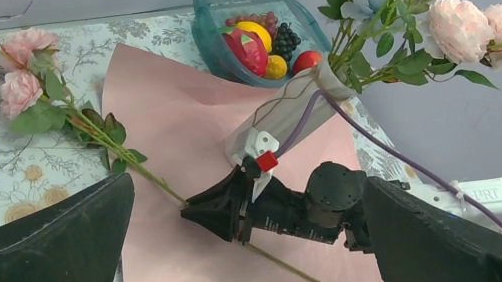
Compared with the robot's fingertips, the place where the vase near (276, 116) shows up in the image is higher.
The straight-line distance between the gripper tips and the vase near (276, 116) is 0.422 m.
